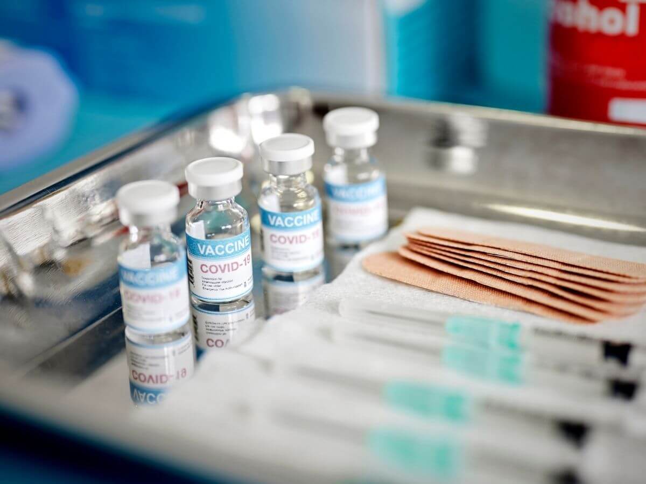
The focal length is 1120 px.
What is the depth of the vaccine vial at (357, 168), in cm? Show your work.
Edges: (349, 106), (359, 245)
Real span ≈ 3.8 cm
Span in pixels = √((359 - 349)² + (245 - 106)²) = 139 px
Depth = focal length · real span / span in pixels = 1120 · 3.8 / 139 = 30.6 cm
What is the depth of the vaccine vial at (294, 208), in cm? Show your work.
Edges: (285, 133), (295, 282)
Real span ≈ 3.9 cm
Span in pixels = √((295 - 285)² + (282 - 133)²) = 149 px
Depth = focal length · real span / span in pixels = 1120 · 3.9 / 149 = 29.3 cm
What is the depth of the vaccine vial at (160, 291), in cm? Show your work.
Edges: (136, 181), (159, 402)
Real span ≈ 5.2 cm
Span in pixels = √((159 - 136)² + (402 - 181)²) = 222 px
Depth = focal length · real span / span in pixels = 1120 · 5.2 / 222 = 26.2 cm
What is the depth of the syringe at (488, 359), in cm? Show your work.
Edges: (333, 336), (645, 388)
Real span ≈ 7.0 cm
Span in pixels = √((645 - 333)² + (388 - 336)²) = 316 px
Depth = focal length · real span / span in pixels = 1120 · 7.0 / 316 = 24.8 cm
